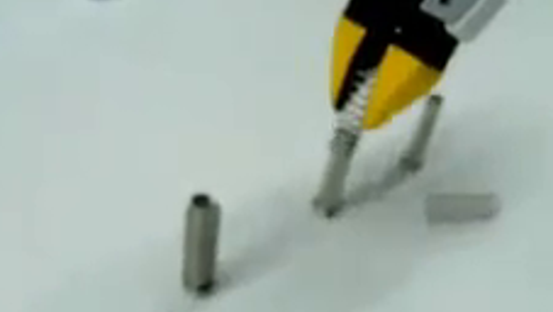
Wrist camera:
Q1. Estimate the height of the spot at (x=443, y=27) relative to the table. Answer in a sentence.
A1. It's 5.1 inches up.

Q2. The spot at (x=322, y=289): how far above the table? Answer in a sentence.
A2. Its height is 0.0 inches.

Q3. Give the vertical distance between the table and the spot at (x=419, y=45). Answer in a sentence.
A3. It's 4.7 inches up.

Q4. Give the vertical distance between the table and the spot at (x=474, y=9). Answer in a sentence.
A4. Its height is 5.7 inches.

